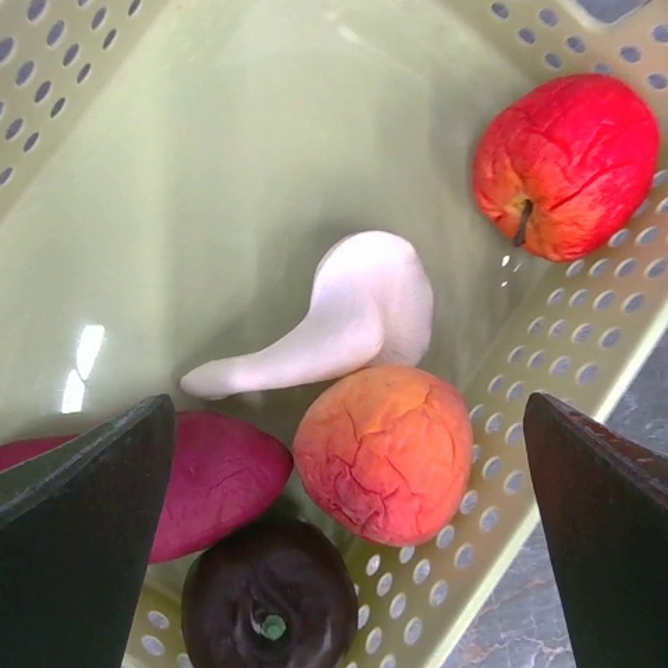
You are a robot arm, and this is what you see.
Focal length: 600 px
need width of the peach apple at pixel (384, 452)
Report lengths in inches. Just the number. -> 2.4
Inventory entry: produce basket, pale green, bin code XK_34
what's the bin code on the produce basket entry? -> The bin code is XK_34.
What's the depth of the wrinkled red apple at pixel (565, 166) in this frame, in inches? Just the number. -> 7.9
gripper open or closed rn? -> It's open, with the two jaws well apart.
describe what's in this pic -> A pale green perforated basket holds a wrinkled red apple, a wrinkled orange-red fruit, a white mushroom-like piece, a purple elongated item and a dark round one, with two dark gripper jaws at the edges.
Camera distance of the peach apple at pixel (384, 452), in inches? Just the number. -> 7.6
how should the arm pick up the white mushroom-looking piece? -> Grip it lightly around the thicker part of the stem, since it may be soft and easy to dent.
